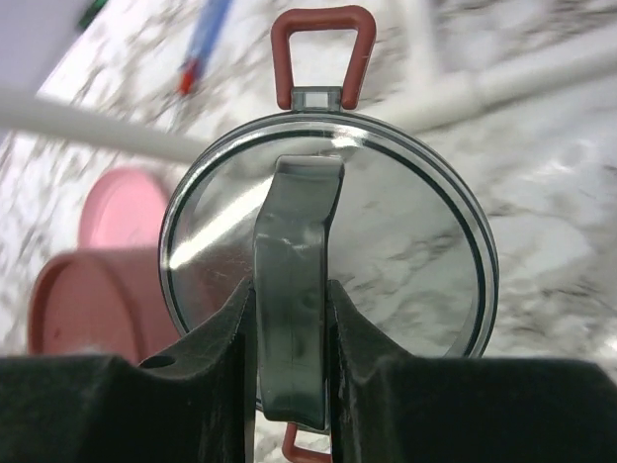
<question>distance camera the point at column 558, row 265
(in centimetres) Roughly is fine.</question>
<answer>about 26 cm</answer>
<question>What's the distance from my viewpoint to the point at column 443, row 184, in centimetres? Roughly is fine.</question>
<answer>about 15 cm</answer>
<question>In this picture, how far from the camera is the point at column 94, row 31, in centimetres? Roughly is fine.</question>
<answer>about 57 cm</answer>
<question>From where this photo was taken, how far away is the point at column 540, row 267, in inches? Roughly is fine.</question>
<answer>about 11 in</answer>
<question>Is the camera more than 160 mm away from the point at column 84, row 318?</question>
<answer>yes</answer>
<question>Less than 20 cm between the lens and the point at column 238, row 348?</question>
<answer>yes</answer>
